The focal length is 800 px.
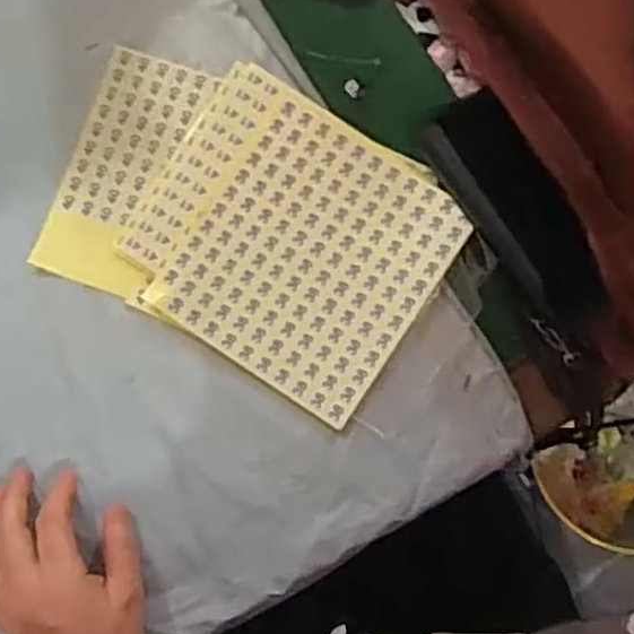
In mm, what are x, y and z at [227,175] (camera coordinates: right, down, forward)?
(-61, -96, 543)

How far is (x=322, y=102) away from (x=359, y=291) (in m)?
0.137

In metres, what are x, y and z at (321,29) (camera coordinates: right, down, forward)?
(0.003, -0.202, 0.569)

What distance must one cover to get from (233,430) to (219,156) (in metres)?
0.186

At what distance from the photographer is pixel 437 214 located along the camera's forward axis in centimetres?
53.2

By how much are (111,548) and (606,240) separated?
349mm

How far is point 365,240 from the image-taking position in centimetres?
53.3

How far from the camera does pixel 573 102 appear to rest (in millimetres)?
470

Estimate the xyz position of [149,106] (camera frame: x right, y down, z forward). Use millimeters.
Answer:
(-118, -148, 561)

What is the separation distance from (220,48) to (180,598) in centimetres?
37.7

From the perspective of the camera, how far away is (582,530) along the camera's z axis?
0.980 m

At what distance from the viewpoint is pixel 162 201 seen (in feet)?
1.780

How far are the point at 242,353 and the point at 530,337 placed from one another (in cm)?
18.6

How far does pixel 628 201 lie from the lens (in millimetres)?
459

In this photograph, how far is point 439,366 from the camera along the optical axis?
0.515 meters

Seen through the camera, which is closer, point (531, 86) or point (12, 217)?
point (531, 86)

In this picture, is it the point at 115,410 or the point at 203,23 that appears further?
the point at 203,23

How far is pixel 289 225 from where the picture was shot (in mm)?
535

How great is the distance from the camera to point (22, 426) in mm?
515

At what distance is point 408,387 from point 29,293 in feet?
0.850
